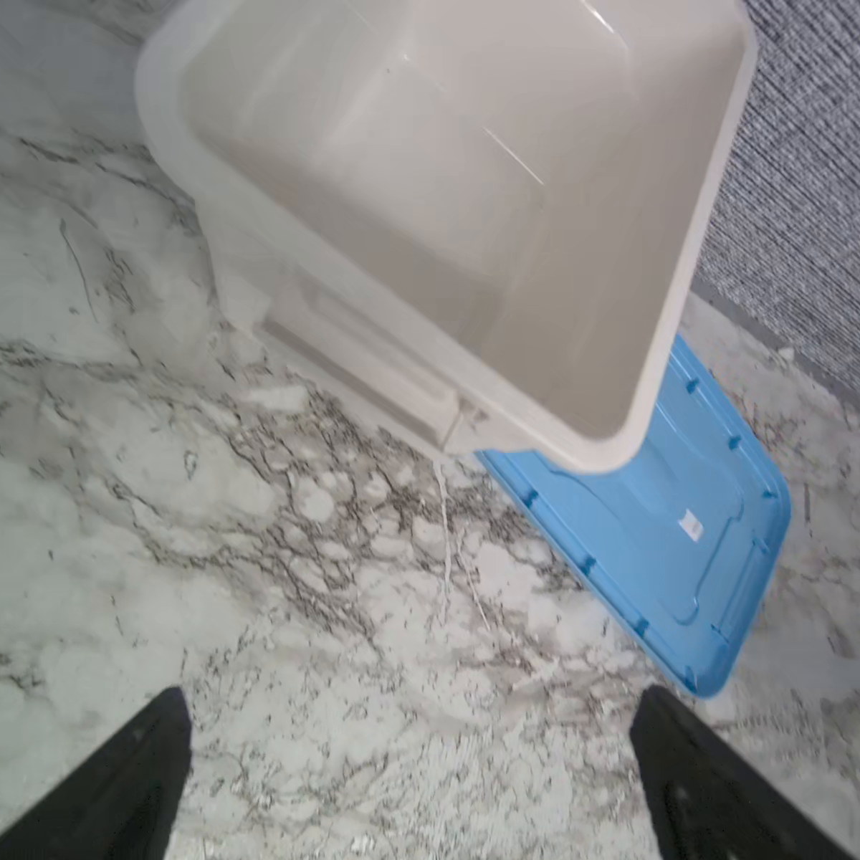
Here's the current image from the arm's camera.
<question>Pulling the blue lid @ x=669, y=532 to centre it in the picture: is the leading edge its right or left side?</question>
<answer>Left</answer>
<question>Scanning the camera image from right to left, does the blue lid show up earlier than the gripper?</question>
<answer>Yes</answer>
